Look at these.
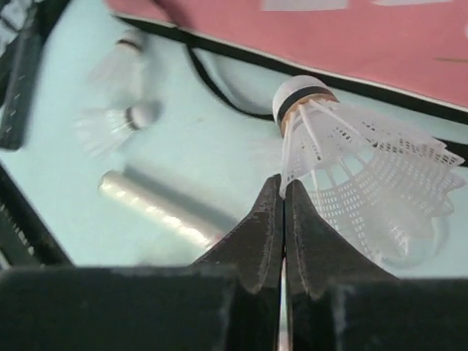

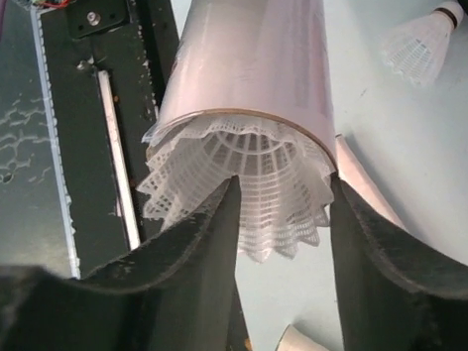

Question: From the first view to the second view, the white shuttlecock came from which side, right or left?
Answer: left

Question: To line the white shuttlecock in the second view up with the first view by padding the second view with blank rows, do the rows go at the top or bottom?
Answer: top

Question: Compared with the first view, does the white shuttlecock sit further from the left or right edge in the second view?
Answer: left

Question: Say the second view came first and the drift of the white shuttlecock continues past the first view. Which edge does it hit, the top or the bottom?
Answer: the bottom

